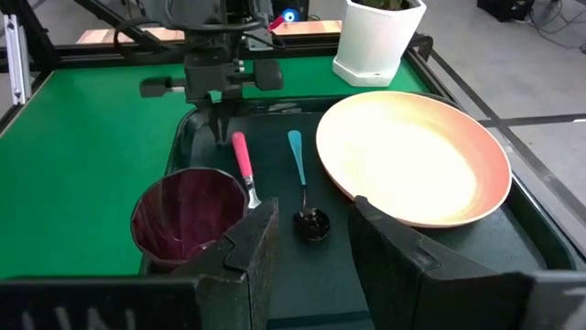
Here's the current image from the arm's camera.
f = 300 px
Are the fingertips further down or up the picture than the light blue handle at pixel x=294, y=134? Down
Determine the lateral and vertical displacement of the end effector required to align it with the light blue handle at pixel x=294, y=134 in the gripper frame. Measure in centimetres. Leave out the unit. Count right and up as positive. [-0.6, -6.4]
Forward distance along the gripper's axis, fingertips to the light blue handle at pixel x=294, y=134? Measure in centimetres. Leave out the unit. 34.6
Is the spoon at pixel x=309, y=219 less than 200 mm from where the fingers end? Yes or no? No
